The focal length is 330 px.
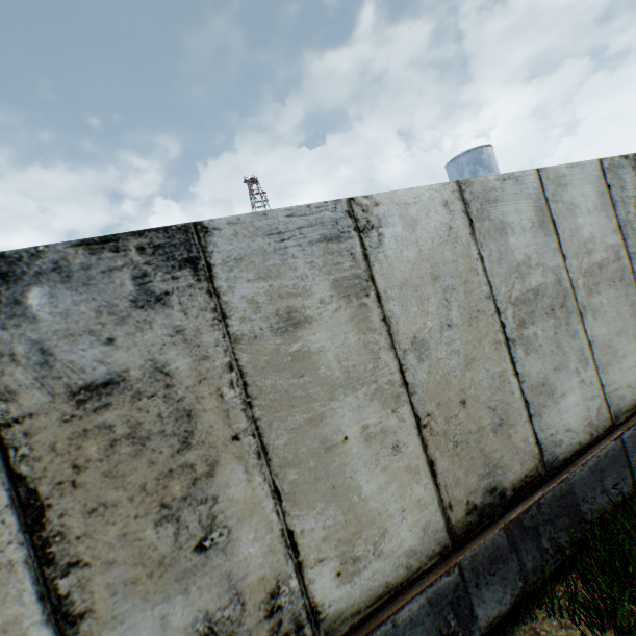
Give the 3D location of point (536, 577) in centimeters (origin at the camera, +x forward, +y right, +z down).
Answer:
(297, 191, 227)

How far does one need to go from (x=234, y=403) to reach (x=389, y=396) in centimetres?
119

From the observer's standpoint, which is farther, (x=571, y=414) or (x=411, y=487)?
(x=571, y=414)

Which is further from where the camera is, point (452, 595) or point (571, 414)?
point (571, 414)

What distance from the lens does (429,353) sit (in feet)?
9.20

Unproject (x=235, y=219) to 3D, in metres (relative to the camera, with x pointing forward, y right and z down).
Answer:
(2.27, -0.57, -0.68)

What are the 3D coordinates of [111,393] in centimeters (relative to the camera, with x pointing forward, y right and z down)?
(189, -118, 43)

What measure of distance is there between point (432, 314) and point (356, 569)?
199 centimetres

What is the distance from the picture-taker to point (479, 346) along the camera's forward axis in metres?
3.03

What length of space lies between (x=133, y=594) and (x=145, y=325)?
58.8 inches

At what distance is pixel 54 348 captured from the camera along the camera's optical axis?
181cm

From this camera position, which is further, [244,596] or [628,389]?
[628,389]

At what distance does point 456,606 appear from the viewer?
2.62 meters

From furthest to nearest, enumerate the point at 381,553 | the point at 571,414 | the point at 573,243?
the point at 573,243 → the point at 571,414 → the point at 381,553

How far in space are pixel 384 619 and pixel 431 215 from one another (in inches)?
123

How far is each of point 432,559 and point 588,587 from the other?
161 centimetres

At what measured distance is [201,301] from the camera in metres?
2.13

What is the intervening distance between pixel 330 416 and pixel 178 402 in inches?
40.6

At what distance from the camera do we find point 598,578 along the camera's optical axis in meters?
2.78

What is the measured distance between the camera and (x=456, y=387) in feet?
9.46

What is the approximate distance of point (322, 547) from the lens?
2286 millimetres

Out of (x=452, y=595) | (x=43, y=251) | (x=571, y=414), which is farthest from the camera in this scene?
(x=571, y=414)

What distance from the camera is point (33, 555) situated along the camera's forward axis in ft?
5.56
